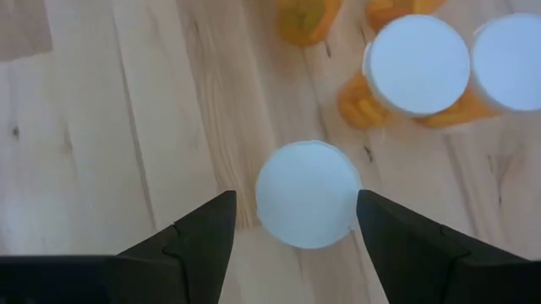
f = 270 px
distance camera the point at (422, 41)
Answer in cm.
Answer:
12.0cm.
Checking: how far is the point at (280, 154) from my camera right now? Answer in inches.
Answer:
The point at (280, 154) sits about 4.5in away.
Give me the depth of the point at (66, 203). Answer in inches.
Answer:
Close to 6.9in.
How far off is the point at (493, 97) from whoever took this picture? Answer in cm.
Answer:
Depth: 12.0cm.
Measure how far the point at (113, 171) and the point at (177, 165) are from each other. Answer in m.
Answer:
About 0.042m apart.
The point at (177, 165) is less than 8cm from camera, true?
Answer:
no
